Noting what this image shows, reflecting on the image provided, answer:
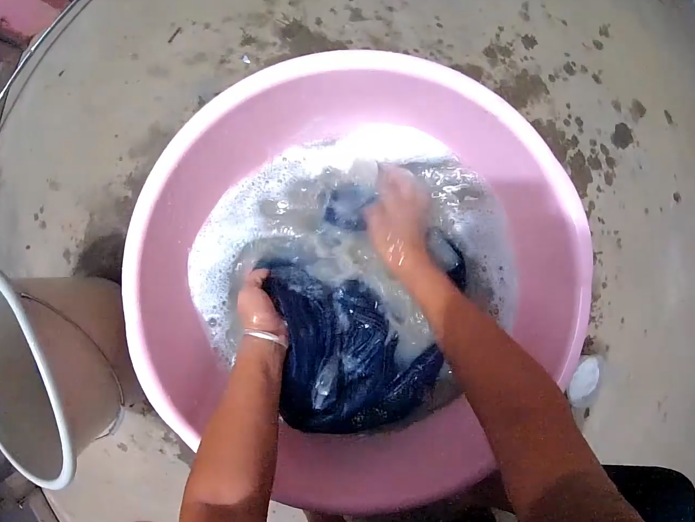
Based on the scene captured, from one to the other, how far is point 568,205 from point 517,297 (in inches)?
6.77

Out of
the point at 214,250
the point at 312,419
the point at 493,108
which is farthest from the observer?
the point at 214,250

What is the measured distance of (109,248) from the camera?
547 millimetres

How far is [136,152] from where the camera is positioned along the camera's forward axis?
55.5 centimetres

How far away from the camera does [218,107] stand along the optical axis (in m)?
0.331

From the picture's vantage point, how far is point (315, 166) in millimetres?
478

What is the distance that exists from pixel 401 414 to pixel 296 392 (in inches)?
6.48

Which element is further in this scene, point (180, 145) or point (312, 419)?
point (312, 419)

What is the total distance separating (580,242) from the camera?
31.8cm

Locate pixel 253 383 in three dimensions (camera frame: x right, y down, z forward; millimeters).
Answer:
(-103, 133, 335)

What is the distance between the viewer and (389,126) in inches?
17.36

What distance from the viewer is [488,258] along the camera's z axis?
1.490ft

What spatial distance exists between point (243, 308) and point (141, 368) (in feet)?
0.510

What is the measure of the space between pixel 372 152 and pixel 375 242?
14.3 centimetres

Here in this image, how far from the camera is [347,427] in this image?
0.429m

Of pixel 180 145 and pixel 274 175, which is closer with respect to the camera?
pixel 180 145

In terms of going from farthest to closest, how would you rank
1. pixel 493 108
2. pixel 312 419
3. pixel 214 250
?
pixel 214 250 > pixel 312 419 > pixel 493 108

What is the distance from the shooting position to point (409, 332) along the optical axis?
47.6 cm

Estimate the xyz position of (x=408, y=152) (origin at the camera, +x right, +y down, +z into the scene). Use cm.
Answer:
(8.7, -15.6, 45.6)

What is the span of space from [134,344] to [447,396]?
455mm

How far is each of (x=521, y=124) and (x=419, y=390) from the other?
38.7 cm

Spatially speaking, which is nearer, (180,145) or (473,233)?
(180,145)

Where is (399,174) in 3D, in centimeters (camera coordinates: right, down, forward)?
(7.1, -11.9, 44.0)
